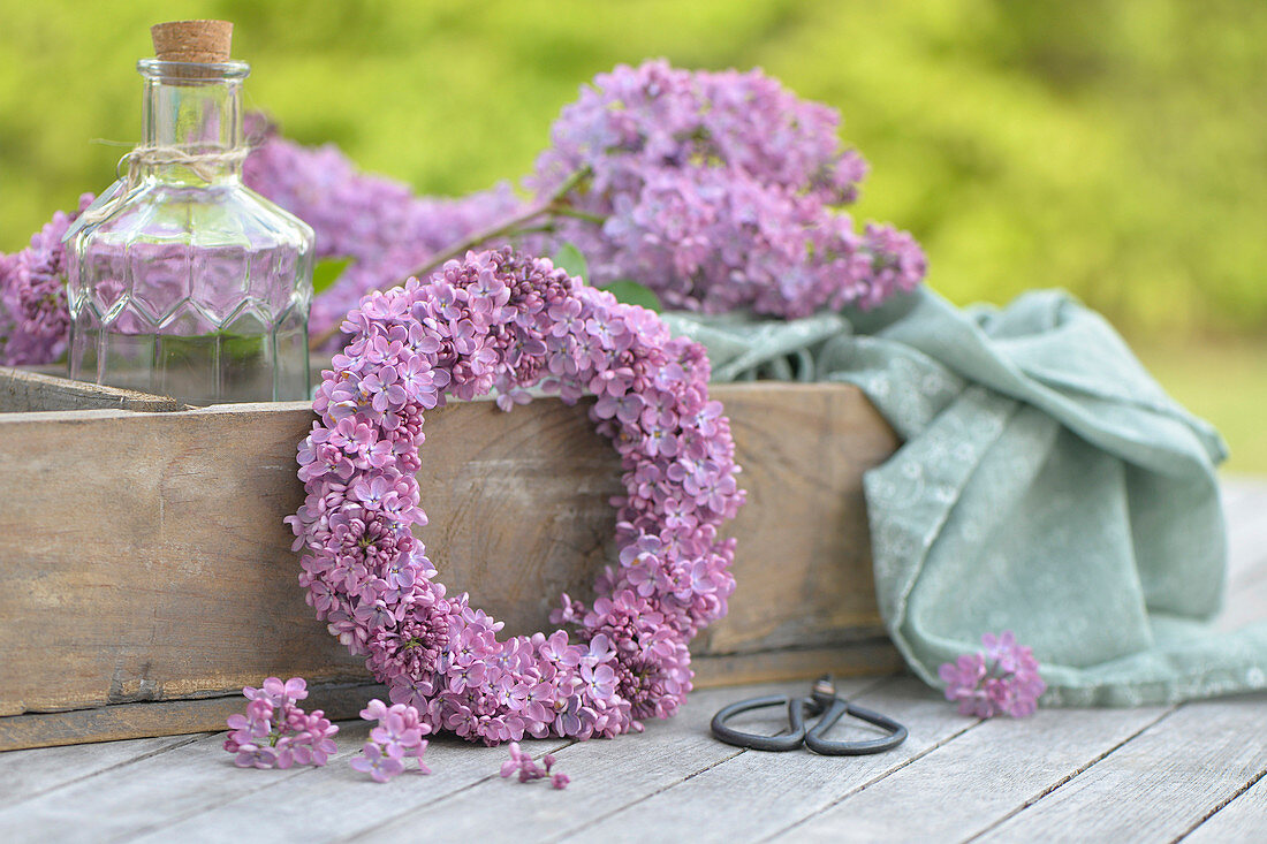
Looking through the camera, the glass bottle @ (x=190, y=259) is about 0.82 m away.
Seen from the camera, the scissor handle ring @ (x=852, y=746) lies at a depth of 0.81 m.
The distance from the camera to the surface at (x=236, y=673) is 0.81 m.
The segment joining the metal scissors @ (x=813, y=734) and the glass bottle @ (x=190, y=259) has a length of 0.32 m.
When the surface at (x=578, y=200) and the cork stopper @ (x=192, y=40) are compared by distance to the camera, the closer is the cork stopper @ (x=192, y=40).
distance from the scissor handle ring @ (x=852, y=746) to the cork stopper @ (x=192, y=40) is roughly 0.40 m
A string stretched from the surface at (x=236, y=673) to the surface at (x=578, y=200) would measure 0.32 m.
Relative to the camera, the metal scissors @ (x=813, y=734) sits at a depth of 0.82 m.
